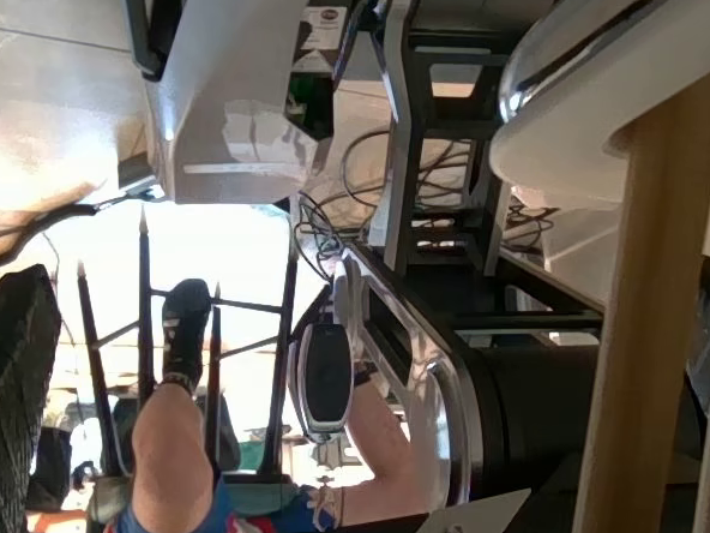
The spot at pixel (178, 9) is it farther from camera than the spot at pixel (259, 255)?
no
The spot at pixel (511, 514) is it farther from camera than the spot at pixel (423, 226)?
no
The spot at pixel (12, 27) is it farther from camera than the spot at pixel (151, 65)?
yes
Depth to the spot at pixel (23, 4), please. A rough figure will do. Don't use digits.
nine hundred thirty millimetres
How far off is the spot at pixel (259, 255) from the spot at pixel (151, 65)? A rough figure will do. Don't use digits.
one thousand sixty-six millimetres
Distance of the spot at pixel (423, 226) relative to the spot at pixel (12, 27)? A rough figure will do. Don't use digits.
five hundred eighty-five millimetres
